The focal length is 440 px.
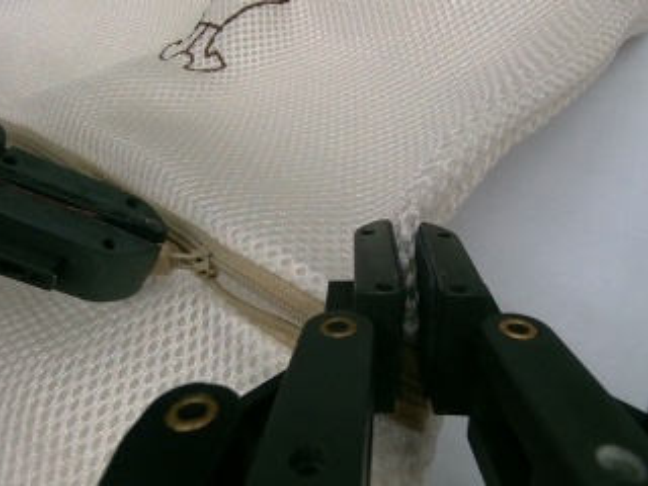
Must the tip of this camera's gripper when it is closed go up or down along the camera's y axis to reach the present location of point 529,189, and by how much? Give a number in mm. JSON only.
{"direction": "up", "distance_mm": 28}

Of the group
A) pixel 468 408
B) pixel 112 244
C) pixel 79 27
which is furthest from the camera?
pixel 79 27

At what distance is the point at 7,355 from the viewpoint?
4.83 inches

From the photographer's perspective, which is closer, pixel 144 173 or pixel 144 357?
pixel 144 357

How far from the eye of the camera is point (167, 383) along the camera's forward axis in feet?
0.35

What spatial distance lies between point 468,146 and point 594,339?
7.5 cm

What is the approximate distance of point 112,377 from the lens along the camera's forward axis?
0.11m

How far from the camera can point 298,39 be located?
0.23m

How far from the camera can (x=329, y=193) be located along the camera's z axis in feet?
0.54

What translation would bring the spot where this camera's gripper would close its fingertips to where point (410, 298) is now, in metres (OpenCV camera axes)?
(-0.001, 0.005, -0.018)

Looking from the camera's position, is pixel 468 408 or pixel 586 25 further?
pixel 586 25

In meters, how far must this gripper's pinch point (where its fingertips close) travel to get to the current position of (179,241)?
0.07

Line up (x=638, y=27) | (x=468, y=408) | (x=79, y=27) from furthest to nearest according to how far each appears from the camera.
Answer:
(x=79, y=27), (x=638, y=27), (x=468, y=408)

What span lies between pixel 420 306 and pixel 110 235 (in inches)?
2.61

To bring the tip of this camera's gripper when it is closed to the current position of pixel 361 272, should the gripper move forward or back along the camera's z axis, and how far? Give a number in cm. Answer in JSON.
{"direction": "back", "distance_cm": 2.7}

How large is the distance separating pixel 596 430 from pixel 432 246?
48 millimetres

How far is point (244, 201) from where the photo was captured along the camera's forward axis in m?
0.15

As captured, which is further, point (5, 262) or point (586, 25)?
point (586, 25)

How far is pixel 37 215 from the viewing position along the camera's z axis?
0.09 m

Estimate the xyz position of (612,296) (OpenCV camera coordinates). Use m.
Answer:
(0.099, 0.018, 0.142)

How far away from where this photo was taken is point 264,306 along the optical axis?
0.12 metres

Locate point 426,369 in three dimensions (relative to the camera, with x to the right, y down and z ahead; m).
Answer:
(0.019, 0.023, 0.080)

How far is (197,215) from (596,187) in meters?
0.15

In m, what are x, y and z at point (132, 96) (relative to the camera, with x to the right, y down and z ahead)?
(-0.090, -0.070, 0.217)

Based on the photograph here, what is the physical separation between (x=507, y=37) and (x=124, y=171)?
0.532 feet

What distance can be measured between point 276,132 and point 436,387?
14.3cm

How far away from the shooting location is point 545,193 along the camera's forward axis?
0.547 feet
